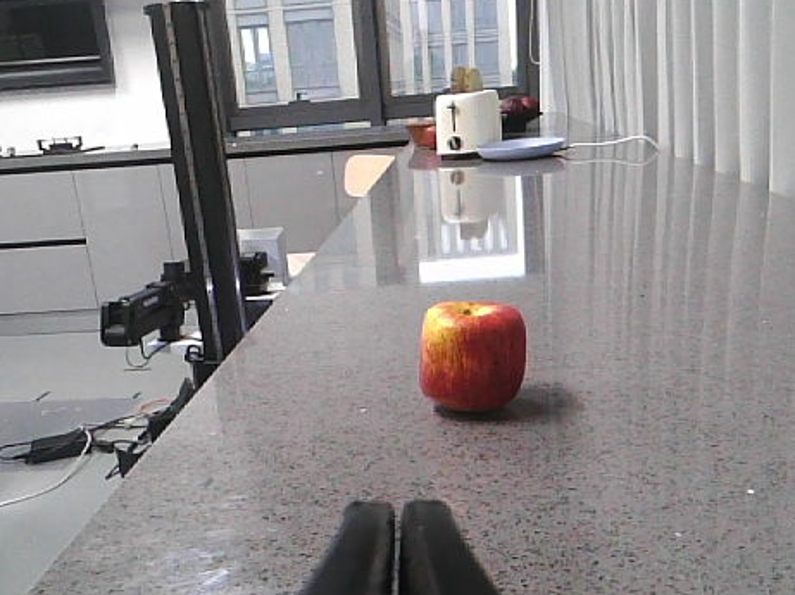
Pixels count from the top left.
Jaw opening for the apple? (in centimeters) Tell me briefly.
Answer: To fit around the apple, the fingers should spread 6 centimetres.
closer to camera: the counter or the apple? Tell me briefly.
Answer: Of the counter and the apple, the camera is closer to the counter.
